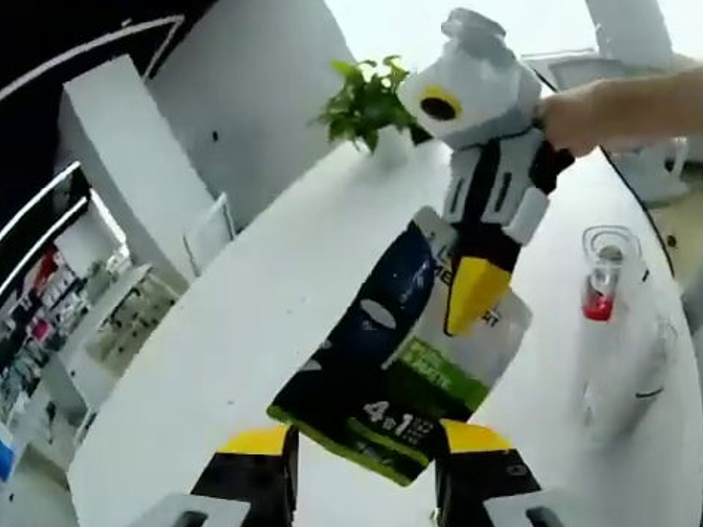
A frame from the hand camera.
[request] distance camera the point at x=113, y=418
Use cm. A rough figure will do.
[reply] 55cm
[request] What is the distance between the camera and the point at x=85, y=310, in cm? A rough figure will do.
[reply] 296cm
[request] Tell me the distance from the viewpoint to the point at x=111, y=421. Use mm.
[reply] 542mm
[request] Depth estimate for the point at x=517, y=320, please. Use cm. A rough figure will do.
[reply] 19cm
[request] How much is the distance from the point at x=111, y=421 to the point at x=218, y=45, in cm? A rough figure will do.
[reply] 280cm
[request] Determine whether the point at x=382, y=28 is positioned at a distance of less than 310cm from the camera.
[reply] yes
